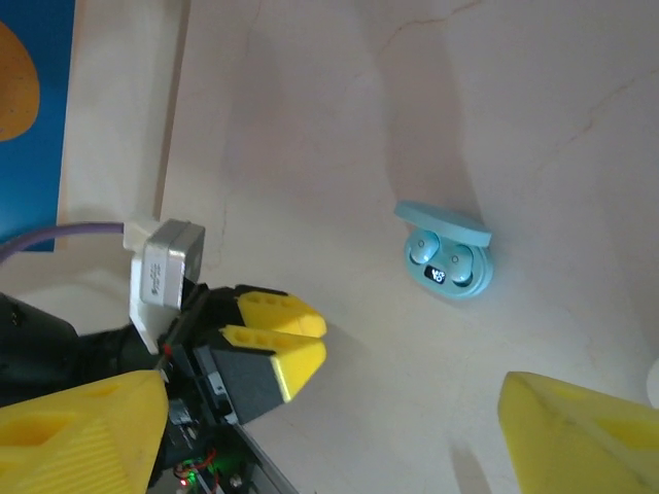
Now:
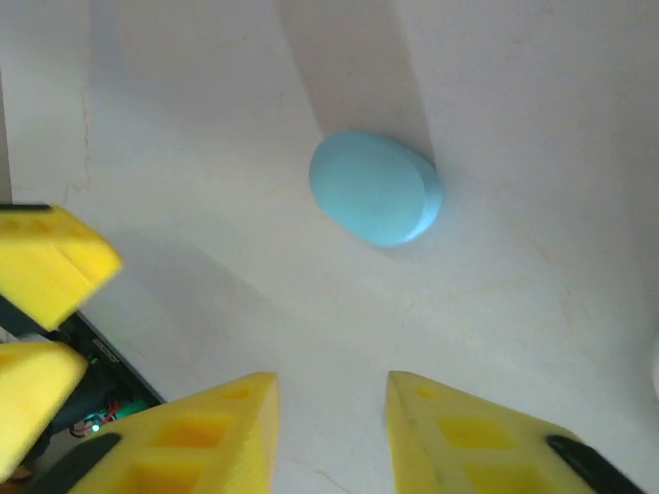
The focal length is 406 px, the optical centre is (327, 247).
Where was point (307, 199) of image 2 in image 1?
[394, 273]
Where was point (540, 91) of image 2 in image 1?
[555, 199]
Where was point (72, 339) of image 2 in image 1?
[184, 392]
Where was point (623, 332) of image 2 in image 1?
[634, 367]
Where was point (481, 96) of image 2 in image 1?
[517, 202]
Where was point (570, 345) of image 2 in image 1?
[597, 379]
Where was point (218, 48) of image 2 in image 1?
[334, 170]
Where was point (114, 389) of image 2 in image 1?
[215, 437]
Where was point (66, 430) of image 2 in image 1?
[171, 469]
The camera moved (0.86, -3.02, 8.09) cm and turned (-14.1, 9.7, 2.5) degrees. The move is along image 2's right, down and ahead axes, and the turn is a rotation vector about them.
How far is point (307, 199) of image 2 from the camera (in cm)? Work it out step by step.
Match in image 1: (394, 273)
Lens distortion: small
Corrected for the turn = (394, 273) rotated by (14.1, -9.7, -2.5) degrees = (324, 171)
Parallax in y = 171 - 199 = -28 px
Pixels from centre = 171 - 247 = -76 px
Depth = (focal length * move down - pixels from centre * move ahead) / parallax = (406 * (-3.02) - (-76) * 8.09) / (-28) = (-1226.12 - (-614.84)) / (-28) = -611.28 / (-28) = 21.8 cm
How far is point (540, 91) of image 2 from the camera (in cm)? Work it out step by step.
Match in image 1: (555, 199)
Lens distortion: small
Corrected for the turn = (555, 199) rotated by (14.1, -9.7, -2.5) degrees = (478, 92)
Parallax in x = 478 - 540 = -62 px
Pixels from centre = 478 - 327 = 151 px
Depth = (focal length * move right - pixels from centre * move ahead) / parallax = (406 * 0.86 - 151 * 8.09) / (-62) = (349.16 - 1221.59) / (-62) = -872.43 / (-62) = 14.1 cm
